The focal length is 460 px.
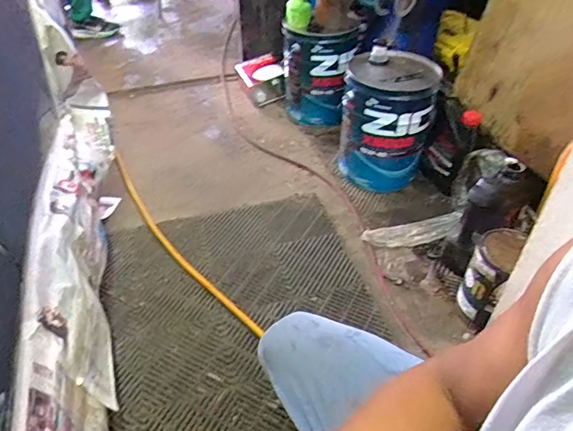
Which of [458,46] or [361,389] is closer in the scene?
[361,389]

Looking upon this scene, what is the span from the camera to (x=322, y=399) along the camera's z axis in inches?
25.41

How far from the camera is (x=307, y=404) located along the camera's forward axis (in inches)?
25.87

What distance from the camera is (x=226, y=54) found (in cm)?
240.3

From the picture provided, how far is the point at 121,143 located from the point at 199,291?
30.54 inches

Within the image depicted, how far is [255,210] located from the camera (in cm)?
152.3

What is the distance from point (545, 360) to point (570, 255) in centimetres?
6.5

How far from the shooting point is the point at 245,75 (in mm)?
2099

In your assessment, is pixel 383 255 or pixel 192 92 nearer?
pixel 383 255

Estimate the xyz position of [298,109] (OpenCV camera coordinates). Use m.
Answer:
(0.053, -0.452, 1.956)

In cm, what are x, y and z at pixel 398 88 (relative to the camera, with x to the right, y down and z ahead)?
(32.1, -36.3, 131.0)

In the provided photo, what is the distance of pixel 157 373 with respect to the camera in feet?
3.45

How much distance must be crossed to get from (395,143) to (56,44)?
1007 millimetres

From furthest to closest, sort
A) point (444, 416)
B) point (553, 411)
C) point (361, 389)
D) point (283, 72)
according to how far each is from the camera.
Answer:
point (283, 72), point (361, 389), point (444, 416), point (553, 411)

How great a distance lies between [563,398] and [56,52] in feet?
4.38

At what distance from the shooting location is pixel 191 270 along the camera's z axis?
129.4 centimetres

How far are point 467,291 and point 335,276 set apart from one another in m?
0.35

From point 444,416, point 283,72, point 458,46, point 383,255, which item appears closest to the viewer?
point 444,416

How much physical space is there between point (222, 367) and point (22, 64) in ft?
2.68

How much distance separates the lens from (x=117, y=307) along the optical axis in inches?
47.11

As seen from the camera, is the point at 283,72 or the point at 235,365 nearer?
the point at 235,365

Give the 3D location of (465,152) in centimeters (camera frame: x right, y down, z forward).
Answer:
(58.3, -20.5, 148.5)

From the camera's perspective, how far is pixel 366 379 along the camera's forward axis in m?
0.64
